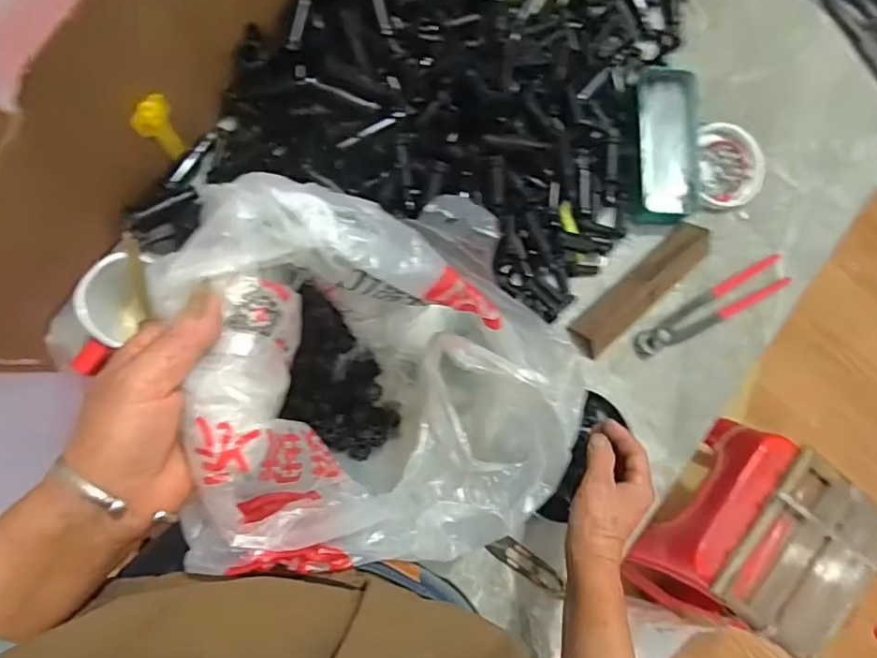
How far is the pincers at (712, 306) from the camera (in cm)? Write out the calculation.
Opposite edges: (633, 346), (781, 260)
Physical size ~ 18.8 cm
Apparent size = sqrt((781 - 633)**2 + (346 - 260)**2) = 171 px
Focal length ~ 560 px
Depth = focal length * physical size / apparent size = 560 * 18.8 / 171 = 61.6 cm
